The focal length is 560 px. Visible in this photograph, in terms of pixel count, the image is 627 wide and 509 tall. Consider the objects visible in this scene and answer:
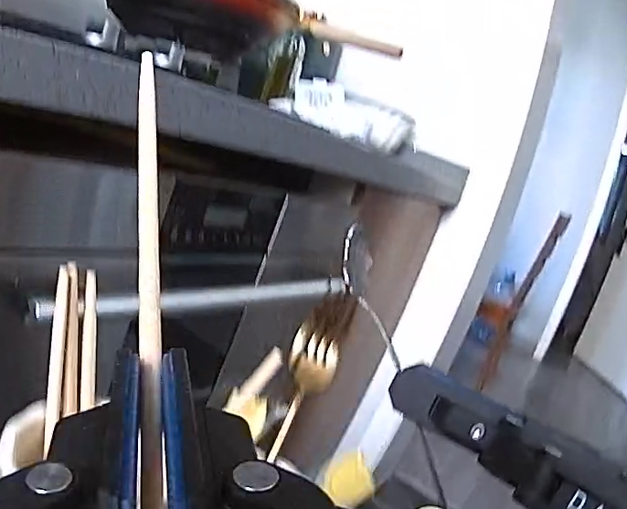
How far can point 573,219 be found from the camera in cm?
333.6

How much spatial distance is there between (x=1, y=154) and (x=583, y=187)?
139.84 inches

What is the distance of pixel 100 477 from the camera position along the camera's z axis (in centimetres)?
7.7

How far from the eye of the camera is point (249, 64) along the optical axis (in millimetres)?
1132

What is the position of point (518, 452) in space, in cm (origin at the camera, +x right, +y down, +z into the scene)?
(7.0, 6.2, 16.7)

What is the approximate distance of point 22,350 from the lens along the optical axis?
42.0 cm

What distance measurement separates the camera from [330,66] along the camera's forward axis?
4.117ft

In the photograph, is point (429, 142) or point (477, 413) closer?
point (477, 413)

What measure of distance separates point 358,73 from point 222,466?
4.252 feet

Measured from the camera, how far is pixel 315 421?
3.655 feet

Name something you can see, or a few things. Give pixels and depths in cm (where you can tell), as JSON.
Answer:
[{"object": "single wooden chopstick", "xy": [150, 274]}, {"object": "red pan", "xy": [197, 0], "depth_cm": 69.3}]

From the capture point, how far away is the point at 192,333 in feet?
2.028

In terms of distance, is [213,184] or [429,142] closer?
[213,184]

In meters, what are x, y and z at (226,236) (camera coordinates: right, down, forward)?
(-0.092, -0.019, 0.591)

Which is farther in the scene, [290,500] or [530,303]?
[530,303]

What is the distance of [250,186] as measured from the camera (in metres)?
0.648

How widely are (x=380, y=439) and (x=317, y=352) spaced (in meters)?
1.039

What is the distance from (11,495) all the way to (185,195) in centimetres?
46.2
